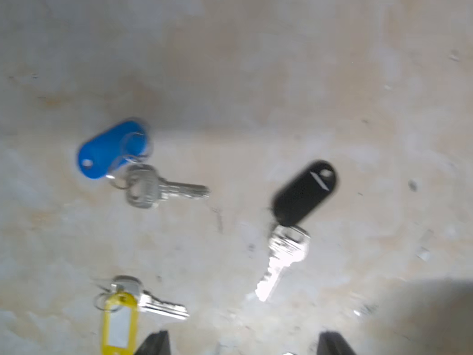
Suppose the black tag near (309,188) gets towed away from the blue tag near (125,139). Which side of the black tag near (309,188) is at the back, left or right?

left

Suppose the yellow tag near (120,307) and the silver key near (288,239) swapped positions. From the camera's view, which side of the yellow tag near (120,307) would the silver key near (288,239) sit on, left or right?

left

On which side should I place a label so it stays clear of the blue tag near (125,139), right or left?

right

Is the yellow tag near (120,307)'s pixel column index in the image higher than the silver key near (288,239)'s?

no

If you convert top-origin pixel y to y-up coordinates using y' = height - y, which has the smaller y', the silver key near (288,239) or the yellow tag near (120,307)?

the yellow tag

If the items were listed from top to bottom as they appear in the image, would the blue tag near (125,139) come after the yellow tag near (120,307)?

no

